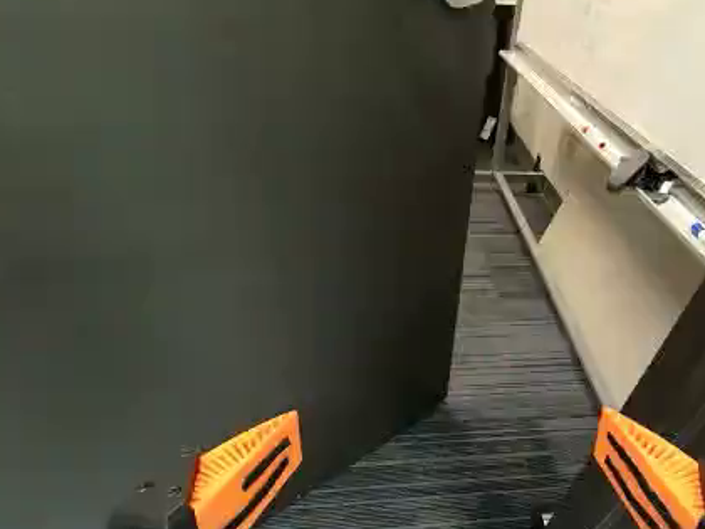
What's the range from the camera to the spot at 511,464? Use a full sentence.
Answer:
From the lens, the spot at 511,464 is about 37.2in away.
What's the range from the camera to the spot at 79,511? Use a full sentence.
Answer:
From the lens, the spot at 79,511 is about 25.8in away.
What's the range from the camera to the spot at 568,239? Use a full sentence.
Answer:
From the lens, the spot at 568,239 is about 55.0in away.
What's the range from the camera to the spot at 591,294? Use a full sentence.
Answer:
From the lens, the spot at 591,294 is about 46.6in away.
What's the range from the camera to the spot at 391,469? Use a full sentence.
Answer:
From the lens, the spot at 391,469 is about 38.6in away.
